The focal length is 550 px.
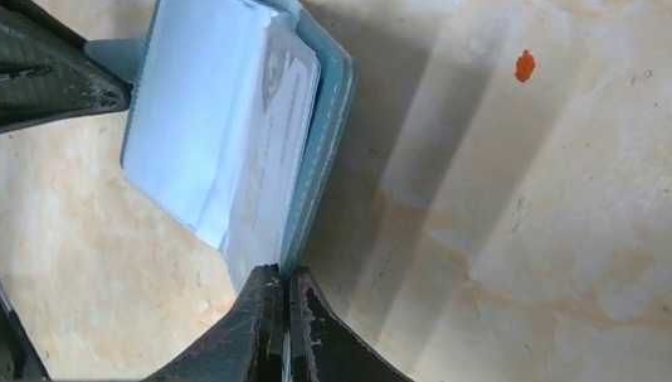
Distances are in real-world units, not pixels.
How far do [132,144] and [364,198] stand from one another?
0.404 feet

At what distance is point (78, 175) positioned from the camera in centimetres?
32.0

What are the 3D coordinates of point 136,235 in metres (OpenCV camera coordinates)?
(-0.104, 0.023, 0.275)

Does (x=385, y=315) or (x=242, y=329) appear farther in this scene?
(x=385, y=315)

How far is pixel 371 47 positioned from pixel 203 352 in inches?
4.44

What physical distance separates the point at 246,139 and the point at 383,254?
61mm

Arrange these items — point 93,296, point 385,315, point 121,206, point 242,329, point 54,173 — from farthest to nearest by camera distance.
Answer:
point 54,173
point 93,296
point 121,206
point 385,315
point 242,329

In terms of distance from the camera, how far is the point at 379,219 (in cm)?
17.0

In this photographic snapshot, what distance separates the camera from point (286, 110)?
0.15 meters

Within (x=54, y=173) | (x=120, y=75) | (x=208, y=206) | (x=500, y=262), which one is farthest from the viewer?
(x=54, y=173)

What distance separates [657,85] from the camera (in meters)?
0.12

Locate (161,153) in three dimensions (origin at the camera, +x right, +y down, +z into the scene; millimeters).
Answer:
(-74, -16, 227)

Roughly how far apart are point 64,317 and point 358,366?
0.33 meters

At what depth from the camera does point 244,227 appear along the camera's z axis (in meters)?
0.18

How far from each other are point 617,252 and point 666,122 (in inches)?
1.17

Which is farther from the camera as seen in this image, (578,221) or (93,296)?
(93,296)

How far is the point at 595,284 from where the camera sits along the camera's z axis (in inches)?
5.07

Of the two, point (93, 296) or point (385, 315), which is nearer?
point (385, 315)

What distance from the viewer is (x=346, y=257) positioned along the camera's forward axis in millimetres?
179

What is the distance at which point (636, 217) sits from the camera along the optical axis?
0.12 metres

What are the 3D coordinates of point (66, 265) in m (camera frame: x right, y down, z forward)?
(-0.177, 0.049, 0.343)

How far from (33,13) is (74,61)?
0.03 metres

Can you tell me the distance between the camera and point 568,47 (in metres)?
0.13
